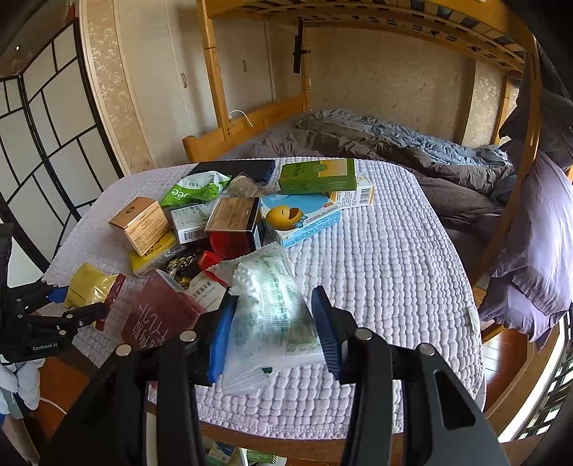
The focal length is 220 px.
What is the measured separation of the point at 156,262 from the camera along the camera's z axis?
0.23m

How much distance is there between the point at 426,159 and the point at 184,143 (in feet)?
4.54

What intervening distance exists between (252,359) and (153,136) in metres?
1.68

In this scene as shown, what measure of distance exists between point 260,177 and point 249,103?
2.12m

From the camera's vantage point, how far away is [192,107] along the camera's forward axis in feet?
4.76

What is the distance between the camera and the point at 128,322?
0.559 ft

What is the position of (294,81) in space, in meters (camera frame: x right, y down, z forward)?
(0.215, -1.805, 2.020)

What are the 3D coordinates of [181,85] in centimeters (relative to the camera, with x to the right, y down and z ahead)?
(-71.6, -119.1, 125.9)

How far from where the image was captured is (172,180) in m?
0.40

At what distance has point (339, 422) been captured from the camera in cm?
12.4

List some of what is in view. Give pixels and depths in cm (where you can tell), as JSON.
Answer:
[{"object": "clear wrapper", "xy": [265, 308]}, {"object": "maroon box", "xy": [157, 312], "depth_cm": 16.2}]

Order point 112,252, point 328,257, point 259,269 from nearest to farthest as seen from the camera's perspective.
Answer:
1. point 259,269
2. point 328,257
3. point 112,252

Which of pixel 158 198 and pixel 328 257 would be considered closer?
pixel 328 257

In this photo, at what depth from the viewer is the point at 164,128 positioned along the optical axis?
4.373ft

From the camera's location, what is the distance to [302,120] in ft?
5.25

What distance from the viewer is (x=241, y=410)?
0.14 metres

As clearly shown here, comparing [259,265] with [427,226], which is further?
[427,226]

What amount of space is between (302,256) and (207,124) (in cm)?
186.2
